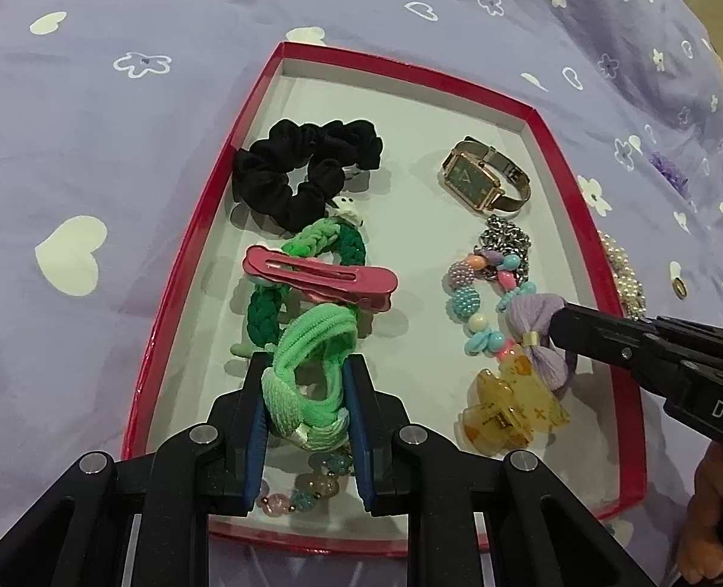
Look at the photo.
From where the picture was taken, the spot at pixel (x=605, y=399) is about 16.4 cm away.
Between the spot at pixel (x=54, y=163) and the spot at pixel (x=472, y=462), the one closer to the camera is the spot at pixel (x=472, y=462).
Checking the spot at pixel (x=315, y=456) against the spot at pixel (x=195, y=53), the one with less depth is the spot at pixel (x=315, y=456).
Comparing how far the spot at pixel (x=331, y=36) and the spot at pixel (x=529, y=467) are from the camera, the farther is the spot at pixel (x=331, y=36).
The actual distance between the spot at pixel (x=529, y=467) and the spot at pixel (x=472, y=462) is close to 1.4 cm.
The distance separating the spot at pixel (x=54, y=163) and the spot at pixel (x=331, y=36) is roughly 25.1 cm.
